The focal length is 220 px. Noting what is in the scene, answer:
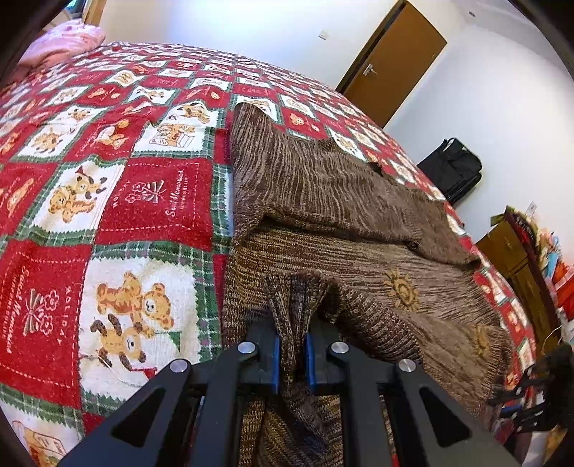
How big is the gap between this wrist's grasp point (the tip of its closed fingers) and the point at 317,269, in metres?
0.034

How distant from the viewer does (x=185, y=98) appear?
0.247 metres

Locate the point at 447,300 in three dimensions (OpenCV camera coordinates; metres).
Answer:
(0.195, 0.065, 0.216)

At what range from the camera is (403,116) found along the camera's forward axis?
79.42 inches

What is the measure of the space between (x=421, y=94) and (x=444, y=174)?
3.745 feet

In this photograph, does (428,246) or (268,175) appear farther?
(428,246)

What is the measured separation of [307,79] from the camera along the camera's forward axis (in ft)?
2.912

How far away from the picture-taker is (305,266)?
5.79 inches

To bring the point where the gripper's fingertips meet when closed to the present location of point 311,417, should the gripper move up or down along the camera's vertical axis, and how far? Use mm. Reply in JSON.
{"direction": "down", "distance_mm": 49}

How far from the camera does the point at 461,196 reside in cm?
144.3

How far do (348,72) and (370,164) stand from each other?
212.3 centimetres

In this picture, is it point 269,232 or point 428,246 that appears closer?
point 269,232

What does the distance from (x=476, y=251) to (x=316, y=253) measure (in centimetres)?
48.6

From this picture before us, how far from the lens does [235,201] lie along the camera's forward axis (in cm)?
14.2

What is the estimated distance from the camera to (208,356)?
9.0 centimetres

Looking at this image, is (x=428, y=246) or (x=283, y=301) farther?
(x=428, y=246)

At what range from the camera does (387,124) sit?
2.228 metres

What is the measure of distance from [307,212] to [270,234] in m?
0.035

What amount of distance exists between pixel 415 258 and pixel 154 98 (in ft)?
1.388

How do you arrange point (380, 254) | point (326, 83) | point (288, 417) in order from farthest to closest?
point (326, 83) → point (380, 254) → point (288, 417)

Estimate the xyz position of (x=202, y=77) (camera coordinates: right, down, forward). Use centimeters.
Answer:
(-17.8, -34.7, 32.7)

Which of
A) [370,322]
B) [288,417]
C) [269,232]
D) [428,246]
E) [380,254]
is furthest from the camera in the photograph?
[428,246]

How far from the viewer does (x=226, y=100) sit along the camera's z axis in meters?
0.280

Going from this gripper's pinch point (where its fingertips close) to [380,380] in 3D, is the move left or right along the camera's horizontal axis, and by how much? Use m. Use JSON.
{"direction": "right", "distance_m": 0.032}

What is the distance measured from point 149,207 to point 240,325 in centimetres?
9.4

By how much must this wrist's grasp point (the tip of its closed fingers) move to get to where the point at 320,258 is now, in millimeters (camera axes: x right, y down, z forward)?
(23, -27, 27)

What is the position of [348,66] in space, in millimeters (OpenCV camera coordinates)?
(589, -1798, 1587)
